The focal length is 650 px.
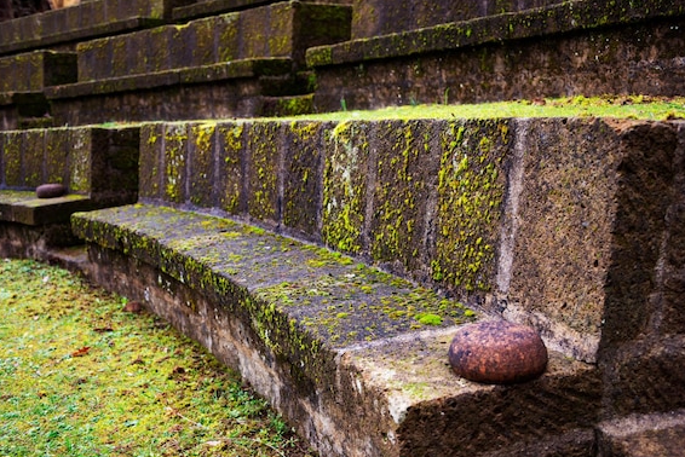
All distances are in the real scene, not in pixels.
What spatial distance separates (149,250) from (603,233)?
2.39 m

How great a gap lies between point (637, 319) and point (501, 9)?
2.18 meters

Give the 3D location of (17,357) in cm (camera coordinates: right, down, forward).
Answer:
(-146, 58, 294)

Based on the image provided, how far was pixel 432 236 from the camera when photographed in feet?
6.52

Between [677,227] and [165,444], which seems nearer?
[677,227]

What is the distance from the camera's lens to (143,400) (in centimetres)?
248

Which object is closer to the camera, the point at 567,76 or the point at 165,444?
the point at 165,444

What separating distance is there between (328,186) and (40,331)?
1.78 metres

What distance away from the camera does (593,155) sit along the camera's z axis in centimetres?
143

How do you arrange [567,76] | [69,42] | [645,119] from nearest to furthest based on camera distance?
1. [645,119]
2. [567,76]
3. [69,42]

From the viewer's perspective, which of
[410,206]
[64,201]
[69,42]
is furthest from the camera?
[69,42]

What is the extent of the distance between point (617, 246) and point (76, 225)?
141 inches

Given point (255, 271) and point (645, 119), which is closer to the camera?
point (645, 119)

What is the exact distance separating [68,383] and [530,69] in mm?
2340

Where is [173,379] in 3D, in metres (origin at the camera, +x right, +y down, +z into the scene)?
(-0.69, 0.62, 2.68)

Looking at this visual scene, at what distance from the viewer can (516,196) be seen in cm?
167

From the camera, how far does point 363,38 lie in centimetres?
405

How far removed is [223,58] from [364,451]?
4.31 m

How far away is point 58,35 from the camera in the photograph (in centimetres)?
905

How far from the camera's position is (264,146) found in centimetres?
298

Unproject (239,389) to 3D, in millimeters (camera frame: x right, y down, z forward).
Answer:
(-400, 624, 2527)

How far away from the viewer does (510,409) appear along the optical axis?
1431mm

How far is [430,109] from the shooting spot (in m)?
2.68
